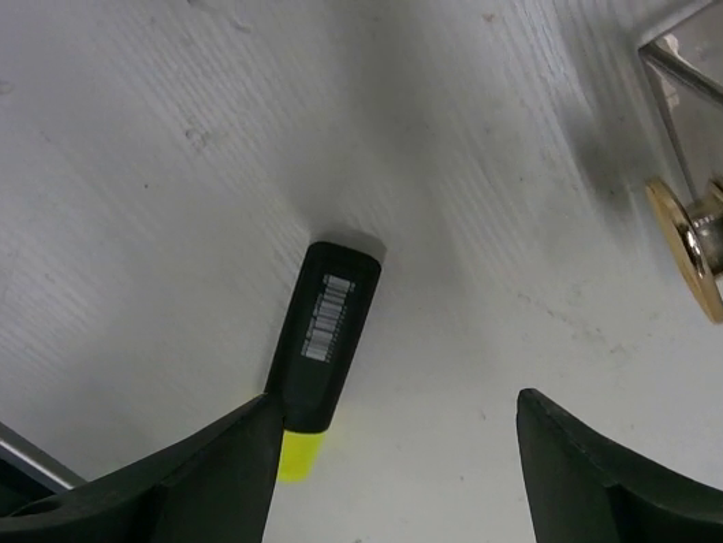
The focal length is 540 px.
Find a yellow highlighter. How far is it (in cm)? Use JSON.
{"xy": [338, 279], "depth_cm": 16.8}
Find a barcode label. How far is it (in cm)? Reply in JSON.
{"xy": [328, 313], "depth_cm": 17.3}
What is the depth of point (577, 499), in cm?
9.3
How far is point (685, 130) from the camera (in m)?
0.148
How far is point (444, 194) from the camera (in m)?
0.162
